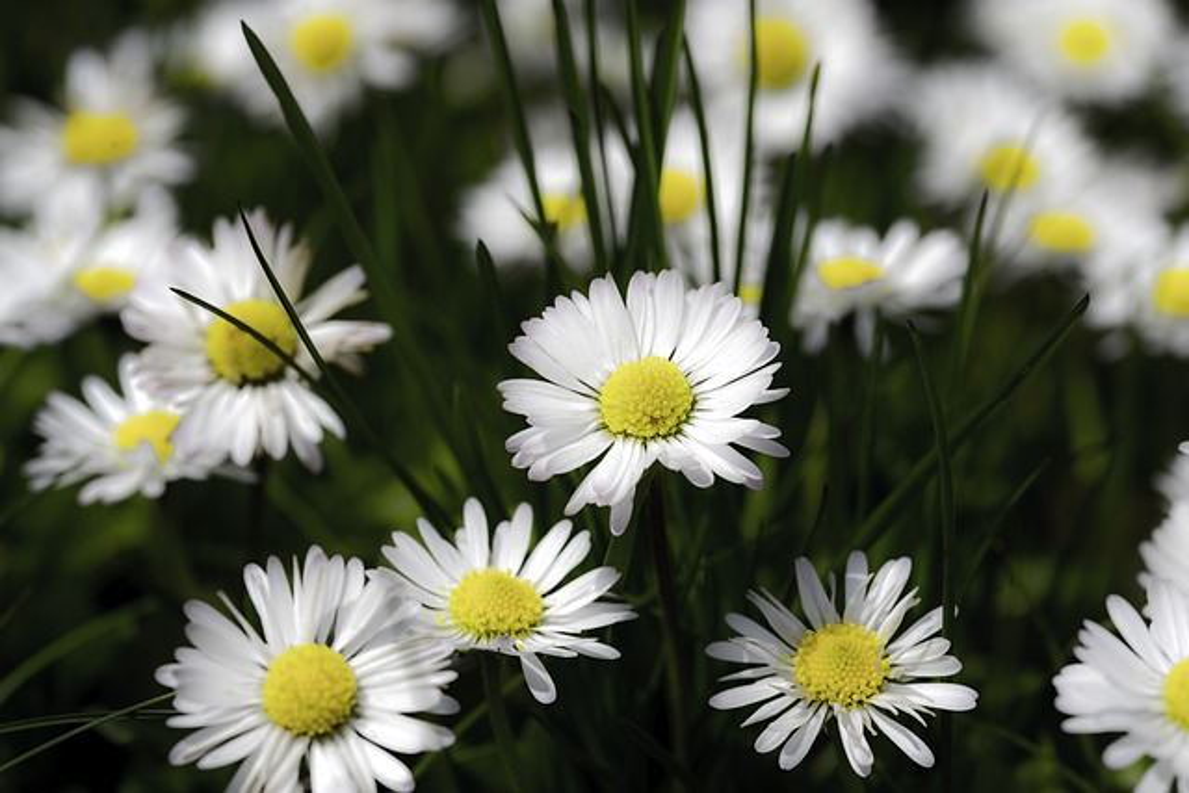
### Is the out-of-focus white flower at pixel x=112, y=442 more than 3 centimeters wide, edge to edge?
no

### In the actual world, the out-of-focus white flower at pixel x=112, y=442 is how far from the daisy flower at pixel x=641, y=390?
6.7 centimeters

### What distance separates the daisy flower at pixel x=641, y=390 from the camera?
17.1 centimeters

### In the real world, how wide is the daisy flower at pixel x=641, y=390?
2.2 centimeters

